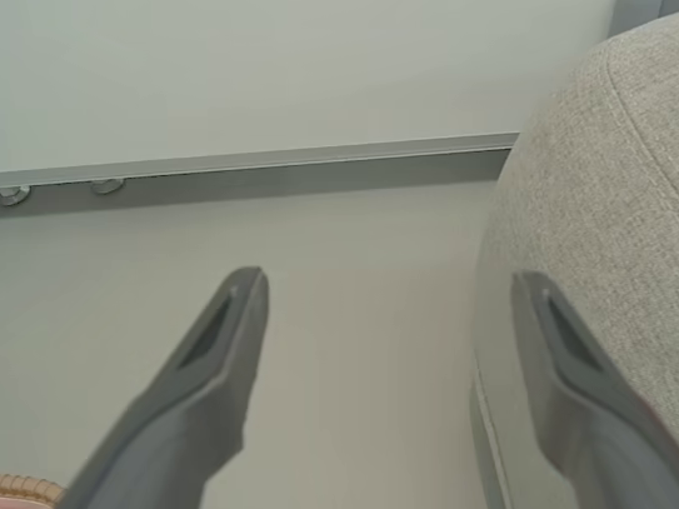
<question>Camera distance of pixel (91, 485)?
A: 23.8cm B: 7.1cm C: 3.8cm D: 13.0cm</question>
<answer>B</answer>
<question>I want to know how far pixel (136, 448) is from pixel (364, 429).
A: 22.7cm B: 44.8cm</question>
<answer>B</answer>
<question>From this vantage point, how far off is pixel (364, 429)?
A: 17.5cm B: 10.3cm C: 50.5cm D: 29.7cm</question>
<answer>C</answer>
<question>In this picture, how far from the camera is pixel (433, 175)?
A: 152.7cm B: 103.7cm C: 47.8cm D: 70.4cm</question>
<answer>D</answer>
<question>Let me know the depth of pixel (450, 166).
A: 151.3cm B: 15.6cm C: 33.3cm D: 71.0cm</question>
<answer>D</answer>
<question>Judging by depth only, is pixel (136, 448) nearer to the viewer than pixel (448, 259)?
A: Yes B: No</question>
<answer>A</answer>
